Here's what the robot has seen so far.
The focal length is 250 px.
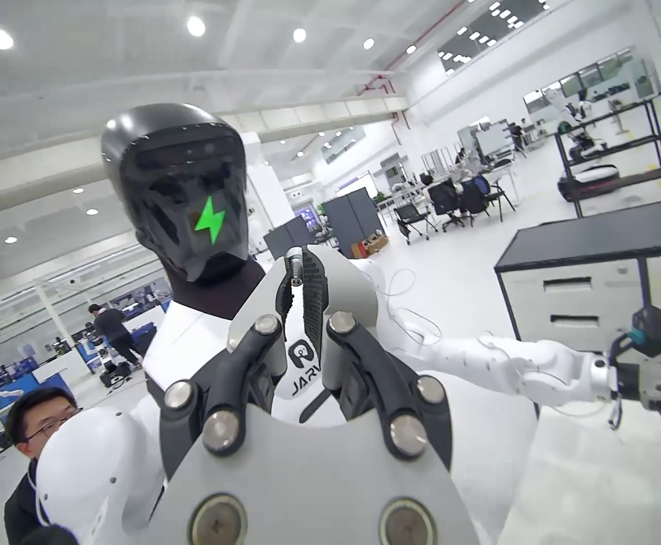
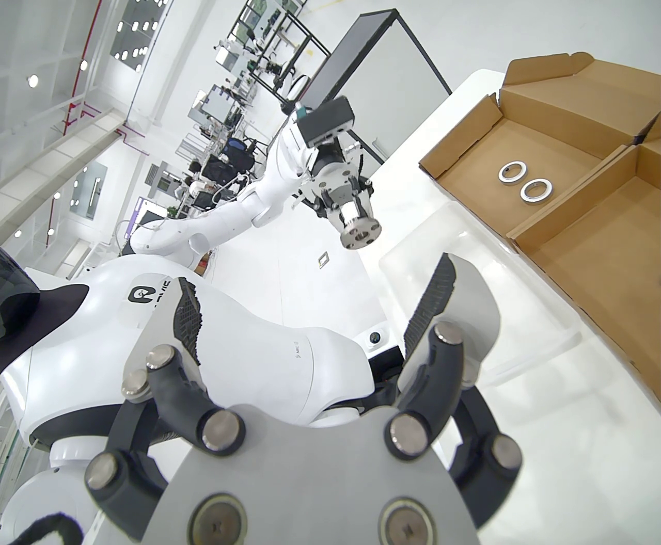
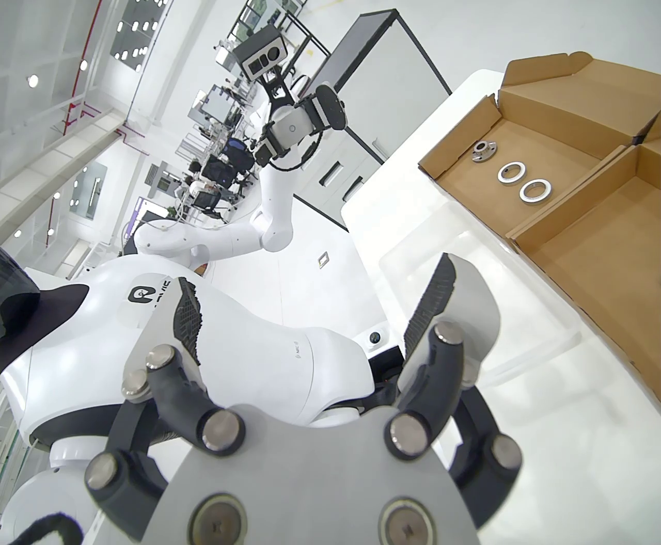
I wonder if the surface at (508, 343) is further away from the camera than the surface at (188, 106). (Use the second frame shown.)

Nope.

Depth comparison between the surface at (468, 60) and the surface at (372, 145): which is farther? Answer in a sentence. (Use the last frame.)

It's the surface at (468, 60).

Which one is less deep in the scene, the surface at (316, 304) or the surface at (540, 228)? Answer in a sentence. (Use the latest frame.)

The surface at (540, 228) is closest.

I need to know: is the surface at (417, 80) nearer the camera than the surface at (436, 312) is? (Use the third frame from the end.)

Nope.

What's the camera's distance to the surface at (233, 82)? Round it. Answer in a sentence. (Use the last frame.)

I'd say 418 cm.

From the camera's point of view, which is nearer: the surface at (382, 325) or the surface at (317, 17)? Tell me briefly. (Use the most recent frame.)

The surface at (382, 325).

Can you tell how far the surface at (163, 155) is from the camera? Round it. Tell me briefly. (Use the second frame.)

Maybe 503 cm.

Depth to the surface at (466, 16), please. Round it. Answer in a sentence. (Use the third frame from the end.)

It's about 404 cm away.

